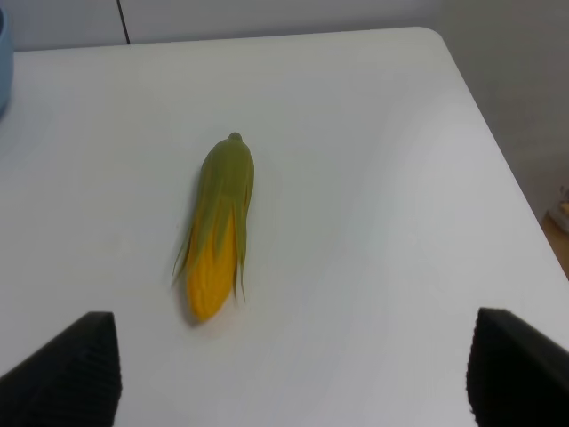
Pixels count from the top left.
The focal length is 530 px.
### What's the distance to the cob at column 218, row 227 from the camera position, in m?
0.430 m.

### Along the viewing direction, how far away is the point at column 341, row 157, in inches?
21.2 in.

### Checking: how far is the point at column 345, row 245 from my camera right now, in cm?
46.8 cm.

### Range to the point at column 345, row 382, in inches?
15.4 in.

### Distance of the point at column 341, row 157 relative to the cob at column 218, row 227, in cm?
17.0 cm.

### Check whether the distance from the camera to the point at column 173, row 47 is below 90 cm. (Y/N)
Y.

